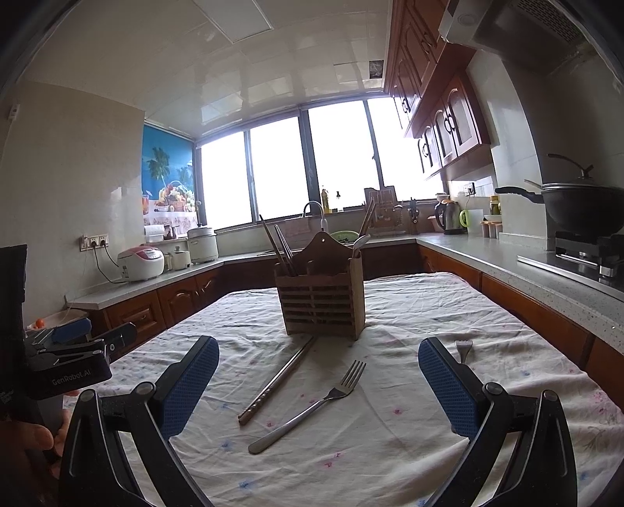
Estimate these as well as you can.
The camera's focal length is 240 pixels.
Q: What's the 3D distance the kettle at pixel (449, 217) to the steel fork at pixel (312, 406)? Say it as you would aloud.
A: one thousand six hundred millimetres
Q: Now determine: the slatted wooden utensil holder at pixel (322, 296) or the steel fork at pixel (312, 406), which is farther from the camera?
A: the slatted wooden utensil holder
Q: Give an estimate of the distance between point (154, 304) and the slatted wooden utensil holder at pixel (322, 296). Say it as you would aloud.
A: one thousand one hundred seventeen millimetres
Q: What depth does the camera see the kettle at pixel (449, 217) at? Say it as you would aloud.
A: one thousand four hundred fifty-two millimetres
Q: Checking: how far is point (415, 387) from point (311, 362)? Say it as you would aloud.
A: one hundred fifty-nine millimetres
